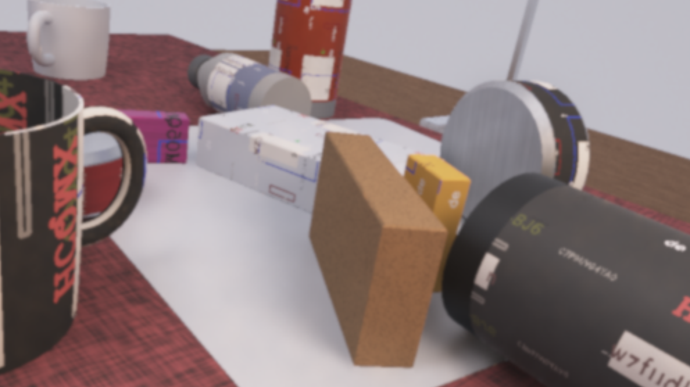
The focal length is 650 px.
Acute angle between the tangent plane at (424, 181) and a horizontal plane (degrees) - 90 deg
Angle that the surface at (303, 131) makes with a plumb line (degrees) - 90 deg
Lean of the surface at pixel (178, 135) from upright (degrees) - 0 deg
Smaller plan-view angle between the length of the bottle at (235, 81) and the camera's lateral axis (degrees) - 48 deg
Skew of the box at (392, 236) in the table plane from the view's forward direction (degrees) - 15 deg
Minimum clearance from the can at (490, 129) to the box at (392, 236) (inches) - 3.3 in
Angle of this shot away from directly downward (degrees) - 70 deg
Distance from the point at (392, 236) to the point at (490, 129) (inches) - 6.7 in
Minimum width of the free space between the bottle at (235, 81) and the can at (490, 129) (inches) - 5.0 in
